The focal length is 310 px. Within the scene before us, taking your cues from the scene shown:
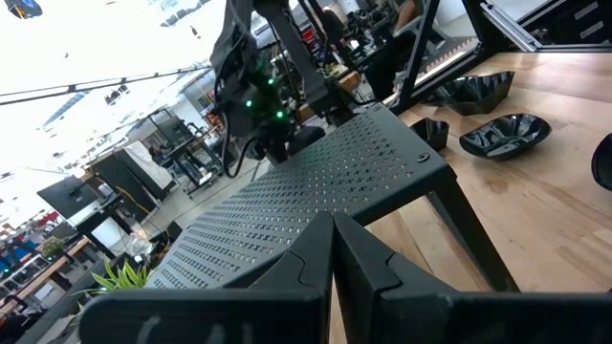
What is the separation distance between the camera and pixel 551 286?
23.2cm

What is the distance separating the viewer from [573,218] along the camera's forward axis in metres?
0.266

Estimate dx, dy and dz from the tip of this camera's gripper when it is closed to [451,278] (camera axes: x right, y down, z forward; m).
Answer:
(0.124, 0.078, 0.179)

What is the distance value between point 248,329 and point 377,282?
0.034m

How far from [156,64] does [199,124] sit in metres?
0.959

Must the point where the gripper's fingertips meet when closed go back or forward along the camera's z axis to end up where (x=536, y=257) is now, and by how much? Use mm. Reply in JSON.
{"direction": "forward", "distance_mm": 148}

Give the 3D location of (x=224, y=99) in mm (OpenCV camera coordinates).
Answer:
(-133, -118, 485)

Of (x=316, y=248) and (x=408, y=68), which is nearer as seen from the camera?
(x=316, y=248)

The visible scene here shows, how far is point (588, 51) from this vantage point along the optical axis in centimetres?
47.7

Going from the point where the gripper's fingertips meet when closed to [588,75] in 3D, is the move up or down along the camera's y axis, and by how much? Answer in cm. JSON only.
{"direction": "up", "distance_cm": 15.6}

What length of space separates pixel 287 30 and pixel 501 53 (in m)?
0.475

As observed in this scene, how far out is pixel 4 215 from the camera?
2954 millimetres

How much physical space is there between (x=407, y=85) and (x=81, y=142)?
4488mm

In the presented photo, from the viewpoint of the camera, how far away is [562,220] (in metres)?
0.271

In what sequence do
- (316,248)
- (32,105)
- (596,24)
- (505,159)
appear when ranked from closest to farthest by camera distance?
(316,248)
(505,159)
(596,24)
(32,105)

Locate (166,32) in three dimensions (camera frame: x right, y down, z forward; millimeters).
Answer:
(-1887, -1905, 4083)

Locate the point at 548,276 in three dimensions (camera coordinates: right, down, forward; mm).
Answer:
(187, 79, 240)

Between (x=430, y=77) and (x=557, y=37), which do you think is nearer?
(x=557, y=37)

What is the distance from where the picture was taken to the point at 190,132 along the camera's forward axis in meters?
4.304

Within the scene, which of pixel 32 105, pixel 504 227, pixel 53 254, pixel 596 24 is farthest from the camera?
pixel 32 105

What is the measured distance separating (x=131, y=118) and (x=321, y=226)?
4.859 meters

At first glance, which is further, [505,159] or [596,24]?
[596,24]

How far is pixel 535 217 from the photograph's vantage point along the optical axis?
0.289 m

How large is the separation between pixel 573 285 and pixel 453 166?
230 millimetres

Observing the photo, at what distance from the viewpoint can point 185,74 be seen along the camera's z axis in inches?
172.32

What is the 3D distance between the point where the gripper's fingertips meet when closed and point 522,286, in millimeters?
221

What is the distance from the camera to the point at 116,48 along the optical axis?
3899 mm
